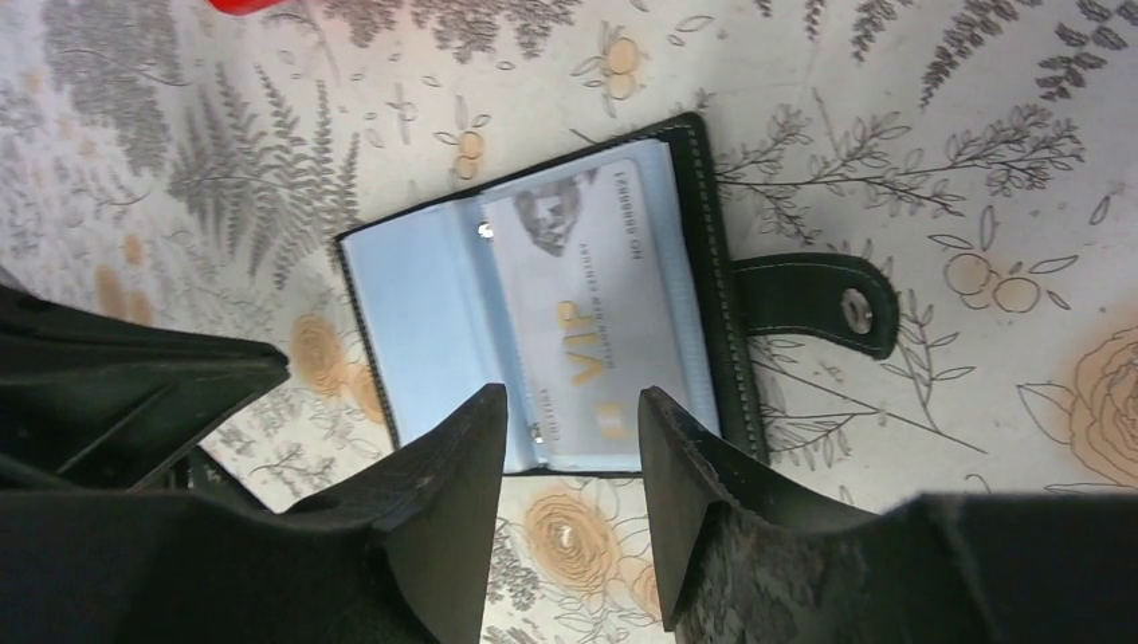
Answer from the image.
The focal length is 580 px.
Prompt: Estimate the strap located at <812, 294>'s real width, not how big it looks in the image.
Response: I'd put it at 0.9 in.

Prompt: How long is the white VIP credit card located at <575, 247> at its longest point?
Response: Best guess, 3.4 in.

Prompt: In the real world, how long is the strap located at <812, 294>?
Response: Estimated 1.6 in.

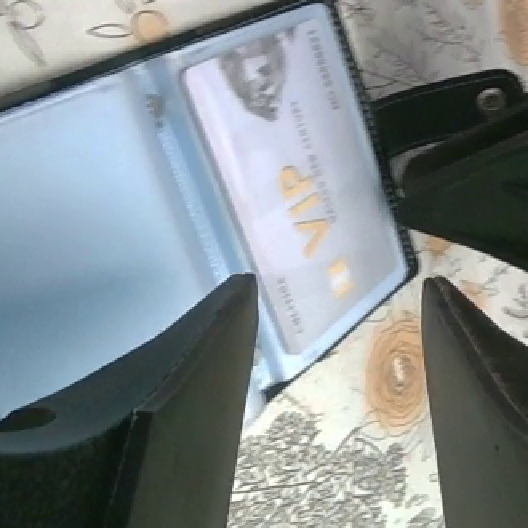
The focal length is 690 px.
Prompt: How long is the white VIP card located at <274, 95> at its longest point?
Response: Best guess, 3.6 in.

